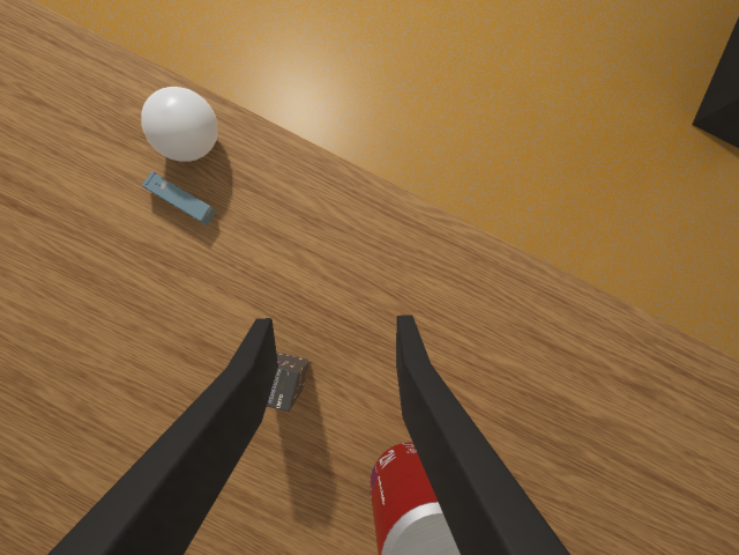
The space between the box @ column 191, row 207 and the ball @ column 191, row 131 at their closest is 17 mm.
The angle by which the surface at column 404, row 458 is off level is 90°.
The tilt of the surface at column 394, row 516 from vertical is 1°.
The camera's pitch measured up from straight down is 6°.
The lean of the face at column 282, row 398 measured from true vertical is 90°.
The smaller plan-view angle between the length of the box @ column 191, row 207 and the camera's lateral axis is 31°.
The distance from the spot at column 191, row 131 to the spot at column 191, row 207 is 61 mm.
